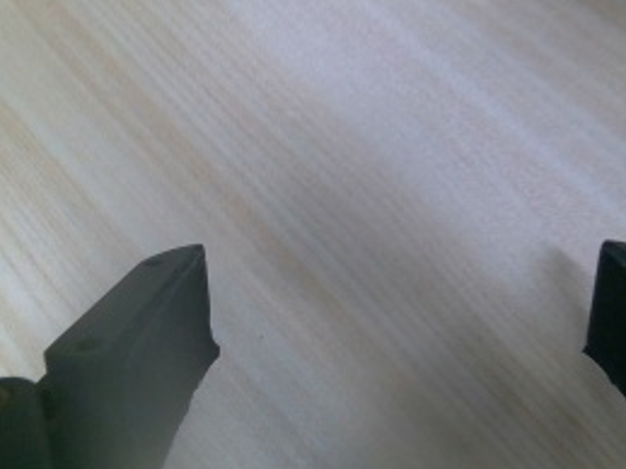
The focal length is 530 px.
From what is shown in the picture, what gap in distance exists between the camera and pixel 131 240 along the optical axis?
0.444ft

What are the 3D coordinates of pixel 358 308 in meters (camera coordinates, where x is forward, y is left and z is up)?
(0.122, -0.011, -0.017)

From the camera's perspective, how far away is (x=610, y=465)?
109mm

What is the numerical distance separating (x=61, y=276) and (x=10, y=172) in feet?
0.101

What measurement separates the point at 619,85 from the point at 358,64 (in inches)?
2.32

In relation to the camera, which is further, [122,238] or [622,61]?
[122,238]

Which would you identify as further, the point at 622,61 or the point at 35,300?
the point at 35,300

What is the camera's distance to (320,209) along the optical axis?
12.5 centimetres

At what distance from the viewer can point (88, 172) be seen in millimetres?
138

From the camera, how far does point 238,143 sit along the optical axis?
5.13 inches

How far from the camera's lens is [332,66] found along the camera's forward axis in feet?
0.413

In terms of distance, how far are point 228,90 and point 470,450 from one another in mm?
102

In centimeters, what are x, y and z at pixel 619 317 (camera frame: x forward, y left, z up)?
(8.1, -5.0, -1.4)

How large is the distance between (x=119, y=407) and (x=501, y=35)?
4.24 inches

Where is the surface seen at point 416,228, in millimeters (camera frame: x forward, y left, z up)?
(120, -24, 1)

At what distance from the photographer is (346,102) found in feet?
0.409

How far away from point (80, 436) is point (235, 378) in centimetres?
6.1

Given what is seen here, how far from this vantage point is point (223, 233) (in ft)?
0.427

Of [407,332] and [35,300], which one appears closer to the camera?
[407,332]

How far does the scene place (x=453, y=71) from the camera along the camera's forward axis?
120 millimetres
